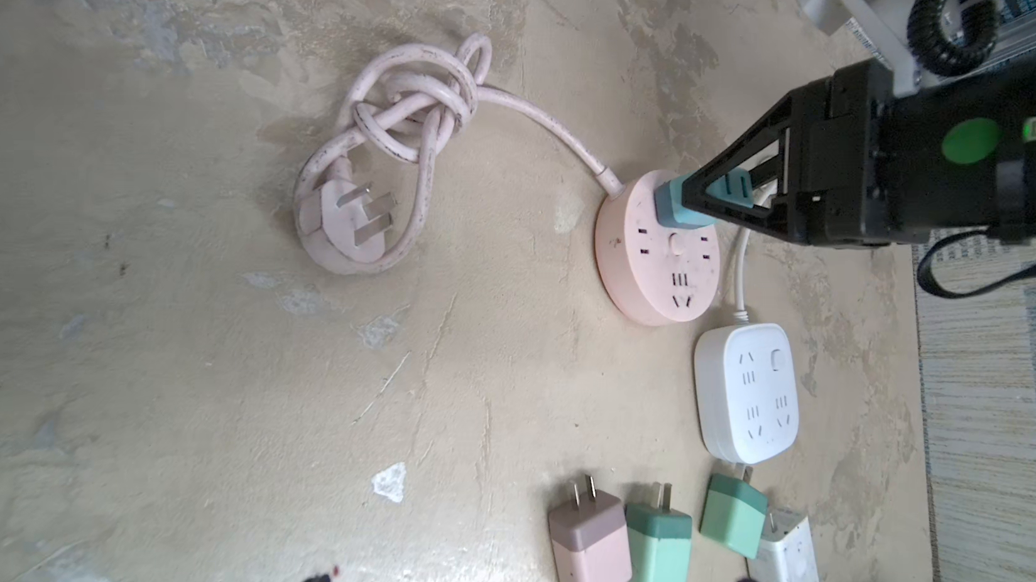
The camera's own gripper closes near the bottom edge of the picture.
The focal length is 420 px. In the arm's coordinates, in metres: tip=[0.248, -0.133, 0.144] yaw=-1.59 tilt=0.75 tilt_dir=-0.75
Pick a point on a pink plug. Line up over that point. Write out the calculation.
Pink plug: pixel (587, 528)
Where the gripper would land: (383, 440)
Gap right in the image ~ 0.104 m
Gap up in the image ~ -0.052 m
Image right, in the arm's axes = (cos(yaw), sin(yaw)) = (cos(-1.59), sin(-1.59)) = (-0.019, -1.000)
Image up, in the arm's axes = (-sin(yaw), cos(yaw)) = (1.000, -0.019)
Move = gap right * image right + gap up * image up = 0.104 * (-0.019, -1.000) + (-0.052) * (1.000, -0.019) = (-0.054, -0.103) m
Goal = tip + move = (0.248, -0.133) + (-0.054, -0.103) = (0.194, -0.236) m
Distance to move = sqrt((-0.054)**2 + (-0.103)**2) = 0.116 m
Already lined up (within 0.02 m)? 0.116 >= 0.02, so no
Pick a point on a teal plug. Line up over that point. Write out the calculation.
Teal plug: pixel (734, 507)
Where the gripper would land: (383, 440)
Gap right in the image ~ 0.244 m
Gap up in the image ~ -0.068 m
Image right, in the arm's axes = (cos(yaw), sin(yaw)) = (cos(-1.59), sin(-1.59)) = (-0.019, -1.000)
Image up, in the arm's axes = (-sin(yaw), cos(yaw)) = (1.000, -0.019)
Move = gap right * image right + gap up * image up = 0.244 * (-0.019, -1.000) + (-0.068) * (1.000, -0.019) = (-0.073, -0.243) m
Goal = tip + move = (0.248, -0.133) + (-0.073, -0.243) = (0.175, -0.376) m
Distance to move = sqrt((-0.073)**2 + (-0.243)**2) = 0.254 m
Already lined up (within 0.02 m)? 0.254 >= 0.02, so no
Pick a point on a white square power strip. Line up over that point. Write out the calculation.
White square power strip: pixel (747, 397)
Where the gripper would land: (383, 440)
Gap right in the image ~ 0.260 m
Gap up in the image ~ 0.006 m
Image right, in the arm's axes = (cos(yaw), sin(yaw)) = (cos(-1.59), sin(-1.59)) = (-0.019, -1.000)
Image up, in the arm's axes = (-sin(yaw), cos(yaw)) = (1.000, -0.019)
Move = gap right * image right + gap up * image up = 0.260 * (-0.019, -1.000) + 0.006 * (1.000, -0.019) = (0.001, -0.260) m
Goal = tip + move = (0.248, -0.133) + (0.001, -0.260) = (0.249, -0.393) m
Distance to move = sqrt(0.001**2 + (-0.260)**2) = 0.260 m
Already lined up (within 0.02 m)? 0.260 >= 0.02, so no
